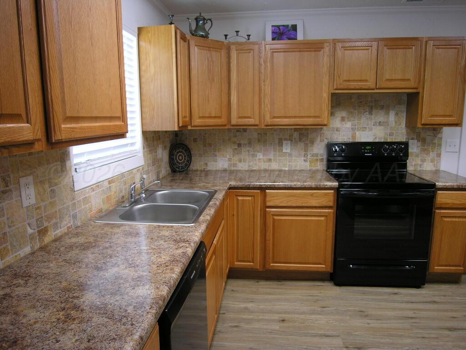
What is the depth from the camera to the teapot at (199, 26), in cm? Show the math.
Edges: (188, 25), (212, 25)
Physical size parallel to the image plane ≈ 20.2 cm
Size in the image = 212 - 188 = 24 px
Focal length ≈ 320 px
Distance = focal length · physical size / size in the image = 320 · 20.2 / 24 = 269.3 cm
